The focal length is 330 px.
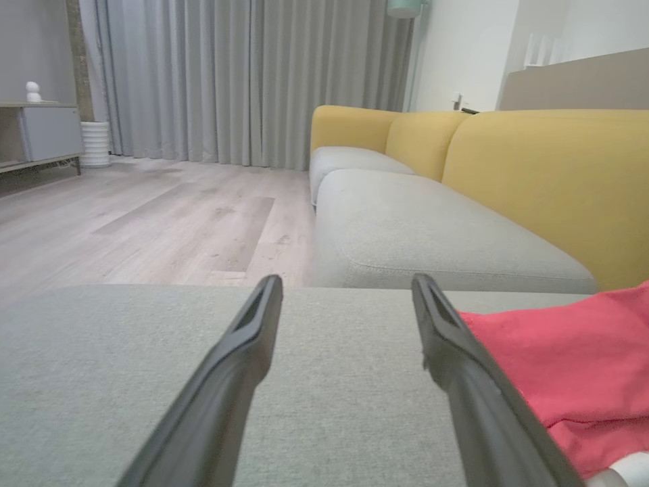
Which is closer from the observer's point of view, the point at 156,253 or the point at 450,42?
the point at 156,253

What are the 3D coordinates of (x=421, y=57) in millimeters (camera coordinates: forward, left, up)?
(2963, -870, 1674)

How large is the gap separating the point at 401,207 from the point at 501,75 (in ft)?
4.328

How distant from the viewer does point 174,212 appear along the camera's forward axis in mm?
1857

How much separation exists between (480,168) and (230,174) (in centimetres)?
230.6

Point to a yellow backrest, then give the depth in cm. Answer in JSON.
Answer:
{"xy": [589, 183], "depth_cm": 74.2}

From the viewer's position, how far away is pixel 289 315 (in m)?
0.343

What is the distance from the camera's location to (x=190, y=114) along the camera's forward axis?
3.385 metres

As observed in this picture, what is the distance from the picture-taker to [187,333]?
0.305 meters

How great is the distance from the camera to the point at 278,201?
7.518 feet

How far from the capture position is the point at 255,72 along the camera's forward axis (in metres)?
3.294

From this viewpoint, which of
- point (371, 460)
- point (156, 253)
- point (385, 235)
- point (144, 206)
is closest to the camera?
point (371, 460)

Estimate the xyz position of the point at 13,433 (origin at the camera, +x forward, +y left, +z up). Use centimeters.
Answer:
(19.9, 19.3, -11.7)

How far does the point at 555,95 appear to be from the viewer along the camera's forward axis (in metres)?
1.299

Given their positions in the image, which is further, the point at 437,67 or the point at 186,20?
the point at 186,20

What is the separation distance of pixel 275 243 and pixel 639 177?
50.36 inches

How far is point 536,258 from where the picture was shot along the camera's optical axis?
63.4cm

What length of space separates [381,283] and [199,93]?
134.34 inches
